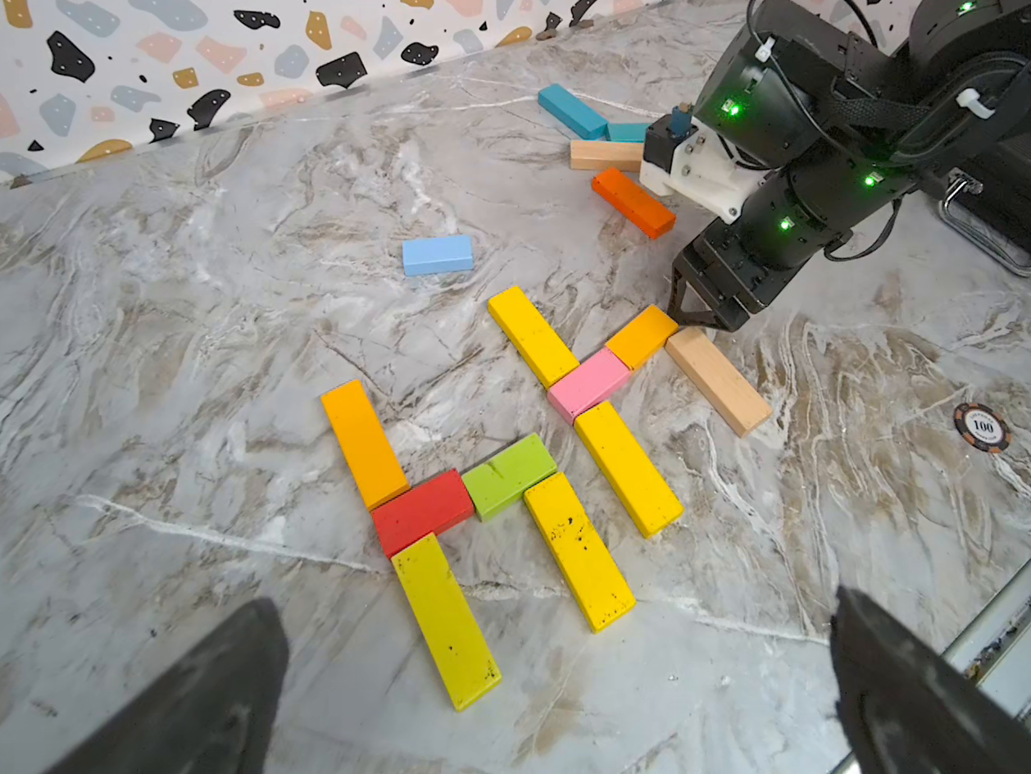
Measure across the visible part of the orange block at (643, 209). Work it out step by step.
Actual span ≈ 9.0 cm
Edge pixels: (600, 173), (668, 231)
Span in pixels = √((668 - 600)² + (231 - 173)²) = 89 px
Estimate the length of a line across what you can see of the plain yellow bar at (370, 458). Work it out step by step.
Actual span ≈ 8.7 cm
Edge pixels: (337, 388), (390, 499)
Span in pixels = √((390 - 337)² + (499 - 388)²) = 123 px
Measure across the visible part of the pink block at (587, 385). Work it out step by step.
Actual span ≈ 6.1 cm
Edge pixels: (557, 409), (620, 361)
Span in pixels = √((620 - 557)² + (409 - 361)²) = 79 px
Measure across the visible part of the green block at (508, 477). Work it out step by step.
Actual span ≈ 5.7 cm
Edge pixels: (472, 499), (548, 454)
Span in pixels = √((548 - 472)² + (499 - 454)²) = 88 px
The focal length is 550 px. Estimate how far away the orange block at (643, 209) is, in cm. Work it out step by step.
Distance = focal length × actual span / span in pixels = 550 × 9.0 / 89 = 55.6 cm
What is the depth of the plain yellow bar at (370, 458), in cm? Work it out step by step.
Distance = focal length × actual span / span in pixels = 550 × 8.7 / 123 = 38.9 cm
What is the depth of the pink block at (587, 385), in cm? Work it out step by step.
Distance = focal length × actual span / span in pixels = 550 × 6.1 / 79 = 42.5 cm
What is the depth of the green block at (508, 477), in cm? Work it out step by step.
Distance = focal length × actual span / span in pixels = 550 × 5.7 / 88 = 35.6 cm
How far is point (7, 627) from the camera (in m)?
0.317
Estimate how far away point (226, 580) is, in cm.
33.7
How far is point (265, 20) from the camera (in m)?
0.570
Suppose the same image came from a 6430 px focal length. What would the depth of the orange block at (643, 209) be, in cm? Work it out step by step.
Distance = focal length × actual span / span in pixels = 6430 × 9.0 / 89 = 650.2 cm
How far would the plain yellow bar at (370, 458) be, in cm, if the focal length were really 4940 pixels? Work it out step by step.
Distance = focal length × actual span / span in pixels = 4940 × 8.7 / 123 = 349.4 cm
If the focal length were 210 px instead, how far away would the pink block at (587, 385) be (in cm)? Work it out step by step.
Distance = focal length × actual span / span in pixels = 210 × 6.1 / 79 = 16.2 cm
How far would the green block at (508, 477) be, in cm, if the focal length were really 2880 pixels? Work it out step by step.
Distance = focal length × actual span / span in pixels = 2880 × 5.7 / 88 = 186.5 cm
